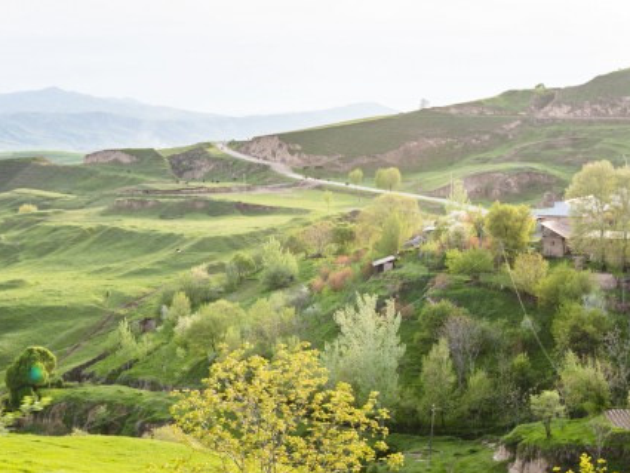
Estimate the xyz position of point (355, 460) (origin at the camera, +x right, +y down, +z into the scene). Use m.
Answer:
(1.56, 8.54, 31.31)

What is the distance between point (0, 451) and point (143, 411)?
89.1ft

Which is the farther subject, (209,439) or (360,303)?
(360,303)

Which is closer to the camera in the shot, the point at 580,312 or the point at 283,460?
the point at 283,460

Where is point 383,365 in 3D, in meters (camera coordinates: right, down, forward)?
(5.99, 11.17, 70.75)

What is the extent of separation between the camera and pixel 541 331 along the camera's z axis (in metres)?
75.0

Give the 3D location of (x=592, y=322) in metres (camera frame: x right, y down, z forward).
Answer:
(24.50, 7.54, 71.13)

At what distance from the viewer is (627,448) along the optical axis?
56810 millimetres

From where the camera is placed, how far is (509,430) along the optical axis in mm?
66844

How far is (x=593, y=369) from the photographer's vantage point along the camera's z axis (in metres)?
65.4

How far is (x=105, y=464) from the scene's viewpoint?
50.4 m

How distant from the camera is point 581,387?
211ft

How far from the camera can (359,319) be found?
72719 millimetres

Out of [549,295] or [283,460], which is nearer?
[283,460]

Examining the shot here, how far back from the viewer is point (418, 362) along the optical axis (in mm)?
77278

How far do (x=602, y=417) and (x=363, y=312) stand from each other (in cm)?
2162

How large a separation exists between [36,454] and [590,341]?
46.1 meters

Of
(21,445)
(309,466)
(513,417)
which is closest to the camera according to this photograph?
(309,466)

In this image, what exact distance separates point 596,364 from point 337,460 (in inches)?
1643

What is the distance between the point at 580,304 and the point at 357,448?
48.9 meters

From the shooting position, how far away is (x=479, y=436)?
6780 centimetres

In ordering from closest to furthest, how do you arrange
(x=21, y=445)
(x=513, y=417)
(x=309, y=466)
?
(x=309, y=466) → (x=21, y=445) → (x=513, y=417)

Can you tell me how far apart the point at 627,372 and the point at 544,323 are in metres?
10.5
